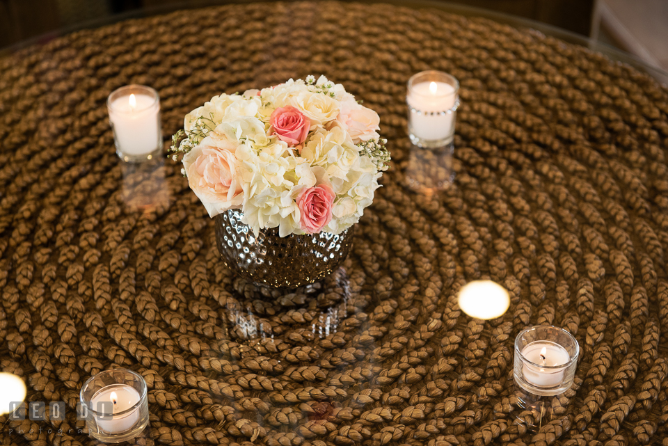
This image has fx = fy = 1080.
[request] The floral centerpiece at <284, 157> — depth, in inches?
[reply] 35.8
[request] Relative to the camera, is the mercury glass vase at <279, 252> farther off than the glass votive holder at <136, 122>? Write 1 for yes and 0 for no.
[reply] 0
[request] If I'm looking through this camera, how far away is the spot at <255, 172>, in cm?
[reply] 89.3
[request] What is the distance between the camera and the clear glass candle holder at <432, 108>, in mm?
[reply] 1142
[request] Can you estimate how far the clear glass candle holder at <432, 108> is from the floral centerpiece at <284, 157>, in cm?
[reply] 28.3
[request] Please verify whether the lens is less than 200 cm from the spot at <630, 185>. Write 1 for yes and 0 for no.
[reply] 1
